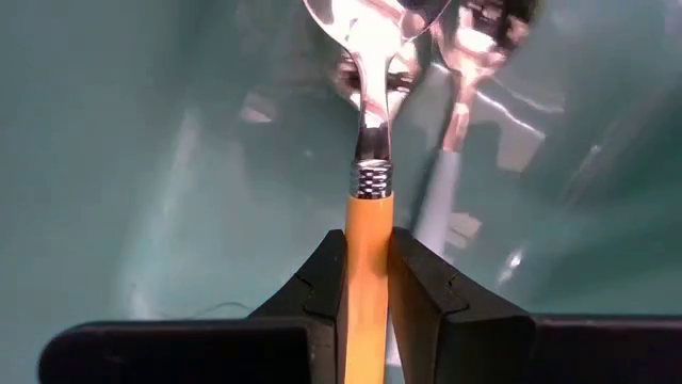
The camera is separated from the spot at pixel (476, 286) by 7.0 centimetres.
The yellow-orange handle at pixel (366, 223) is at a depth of 9.3 centimetres.
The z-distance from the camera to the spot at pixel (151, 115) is 13.5 centimetres.
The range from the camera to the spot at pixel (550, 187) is 13.3 centimetres.
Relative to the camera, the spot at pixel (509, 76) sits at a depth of 12.1 centimetres.
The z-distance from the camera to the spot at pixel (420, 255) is 8.4 centimetres.
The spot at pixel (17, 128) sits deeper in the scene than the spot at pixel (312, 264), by 6.3 centimetres.
